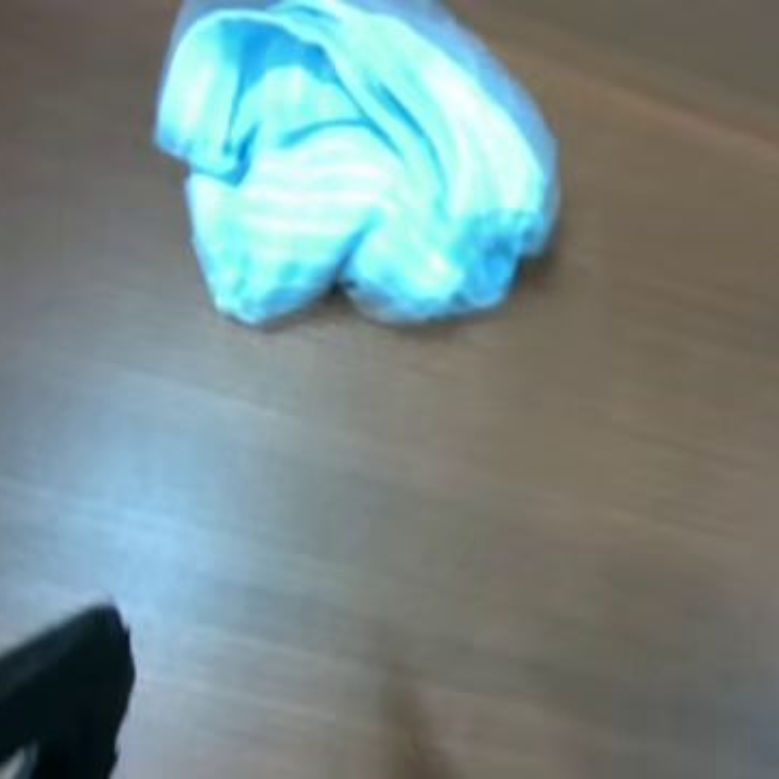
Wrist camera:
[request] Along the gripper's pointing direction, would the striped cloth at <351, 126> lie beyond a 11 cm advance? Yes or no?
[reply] yes
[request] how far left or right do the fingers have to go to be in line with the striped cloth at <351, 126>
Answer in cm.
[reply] 4.1 cm to the left
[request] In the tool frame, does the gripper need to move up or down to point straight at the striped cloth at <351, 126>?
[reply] up
